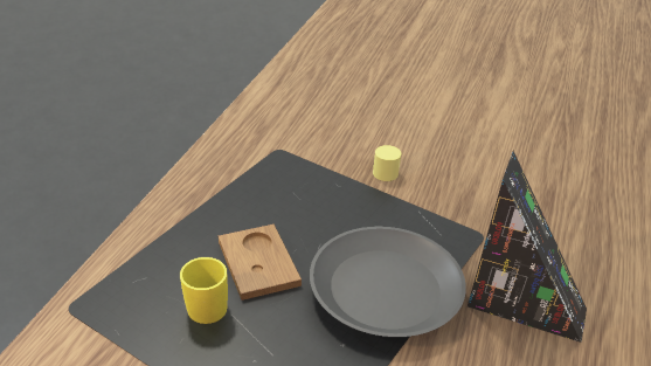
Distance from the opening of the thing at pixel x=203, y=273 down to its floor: 43 mm
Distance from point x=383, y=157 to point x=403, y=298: 212 mm
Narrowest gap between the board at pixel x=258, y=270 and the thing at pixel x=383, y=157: 161 mm
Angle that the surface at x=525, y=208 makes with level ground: 56 deg
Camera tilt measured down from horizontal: 37 deg
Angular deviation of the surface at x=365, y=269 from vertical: 90 deg
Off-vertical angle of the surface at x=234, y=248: 90 deg
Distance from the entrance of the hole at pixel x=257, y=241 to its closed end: 6 mm
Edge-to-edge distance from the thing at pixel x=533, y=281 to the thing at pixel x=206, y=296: 238 mm
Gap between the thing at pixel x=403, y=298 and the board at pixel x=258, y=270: 13 mm
